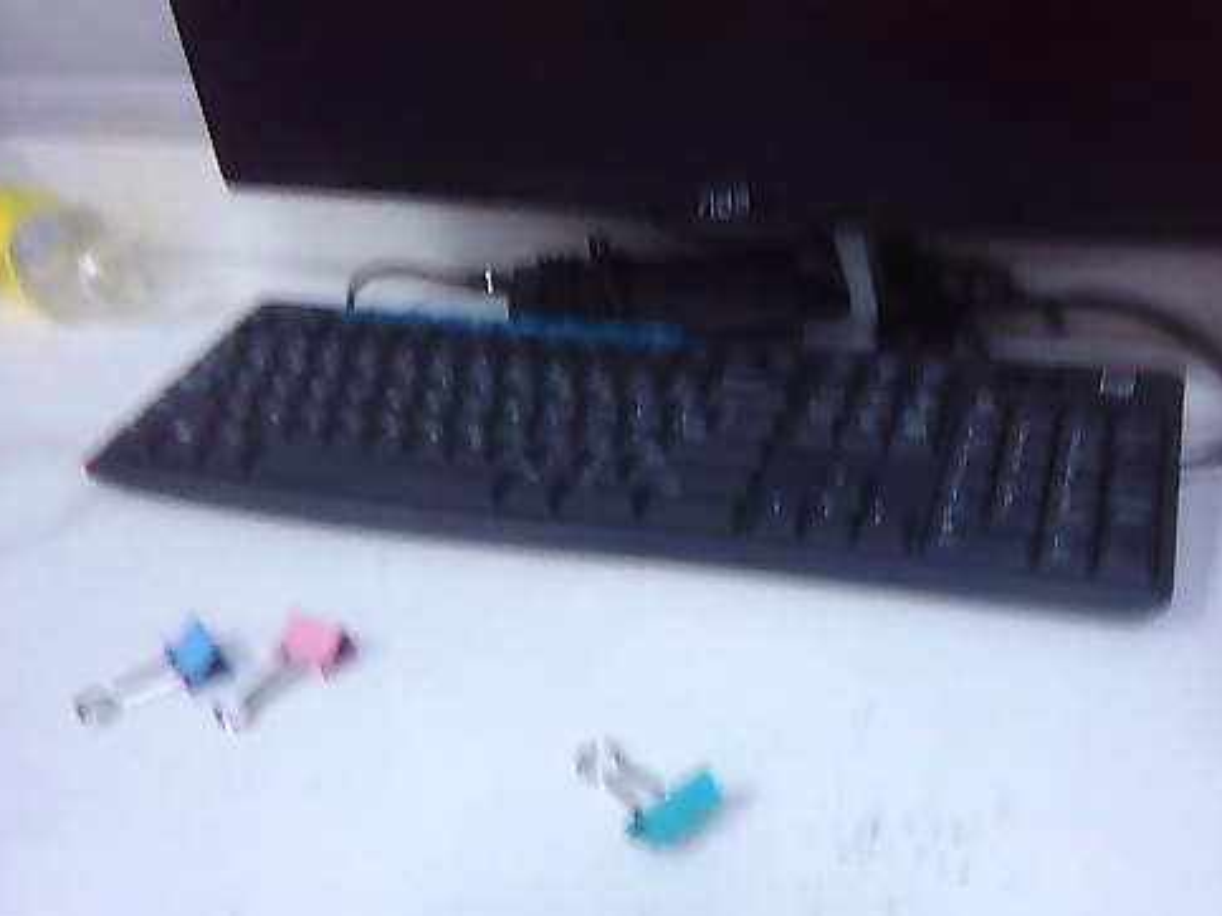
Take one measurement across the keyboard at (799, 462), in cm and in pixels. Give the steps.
Actual span ≈ 43.0 cm
Opposite edges: (147, 408), (1176, 494)
Span in pixels = √((1176 − 147)² + (494 − 408)²) = 1033 px
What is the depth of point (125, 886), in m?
0.324
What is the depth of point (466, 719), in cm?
37.1
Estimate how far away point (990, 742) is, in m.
0.348
